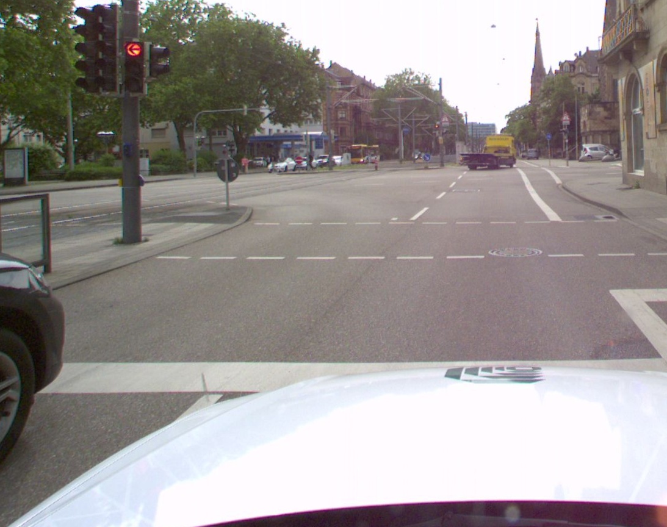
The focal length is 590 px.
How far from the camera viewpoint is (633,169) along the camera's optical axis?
1881cm

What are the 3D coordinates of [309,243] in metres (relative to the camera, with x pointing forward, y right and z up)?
(9.93, -0.32, 0.33)

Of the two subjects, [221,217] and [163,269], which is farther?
[221,217]

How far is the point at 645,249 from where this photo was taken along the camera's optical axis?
305 inches

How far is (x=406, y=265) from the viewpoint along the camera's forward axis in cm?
780

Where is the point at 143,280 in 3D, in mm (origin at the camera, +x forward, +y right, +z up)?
(7771, -2082, -120)

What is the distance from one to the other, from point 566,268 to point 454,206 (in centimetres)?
883

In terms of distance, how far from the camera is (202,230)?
1218 cm

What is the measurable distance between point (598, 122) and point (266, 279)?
220ft

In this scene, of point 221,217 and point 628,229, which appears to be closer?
point 628,229

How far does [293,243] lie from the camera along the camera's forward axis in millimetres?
10114

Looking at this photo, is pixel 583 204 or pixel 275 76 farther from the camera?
pixel 275 76

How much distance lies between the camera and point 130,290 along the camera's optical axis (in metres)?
7.11

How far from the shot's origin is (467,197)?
738 inches

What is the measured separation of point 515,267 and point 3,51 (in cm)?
3818

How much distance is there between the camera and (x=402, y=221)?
12.6 meters

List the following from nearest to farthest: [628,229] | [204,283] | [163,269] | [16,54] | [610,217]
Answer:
[204,283] → [163,269] → [628,229] → [610,217] → [16,54]

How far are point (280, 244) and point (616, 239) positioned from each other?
210 inches

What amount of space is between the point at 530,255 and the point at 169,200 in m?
15.7

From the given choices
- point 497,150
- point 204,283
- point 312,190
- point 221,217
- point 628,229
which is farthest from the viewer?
point 497,150

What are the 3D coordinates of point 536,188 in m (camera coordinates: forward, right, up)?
(22.11, 7.85, 2.73)

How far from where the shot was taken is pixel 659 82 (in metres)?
14.3

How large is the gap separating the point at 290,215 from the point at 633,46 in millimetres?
11092
